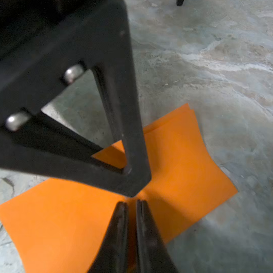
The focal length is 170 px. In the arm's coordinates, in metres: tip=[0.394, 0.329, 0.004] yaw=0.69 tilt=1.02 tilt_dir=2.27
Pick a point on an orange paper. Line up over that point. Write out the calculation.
Orange paper: at (65, 230)
Spot straight below the gripper: (129, 216)
Gap right in the picture ≈ -0.034 m
Gap up in the picture ≈ -0.007 m
Picture right, in the arm's axes = (cos(yaw), sin(yaw)) = (cos(0.69), sin(0.69)) = (0.771, 0.637)
Picture up, in the arm's axes = (-sin(yaw), cos(yaw)) = (-0.637, 0.771)
Move = gap right × picture right + gap up × picture up = -0.034 × (0.771, 0.637) + (-0.007) × (-0.637, 0.771) = (-0.022, -0.027) m
Goal = tip + move = (0.394, 0.329) + (-0.022, -0.027) = (0.372, 0.302) m
Distance to move = √((-0.022)² + (-0.027)²) = 0.035 m
Lined up already (within 0.02 m)? 0.035 ≥ 0.02, so no
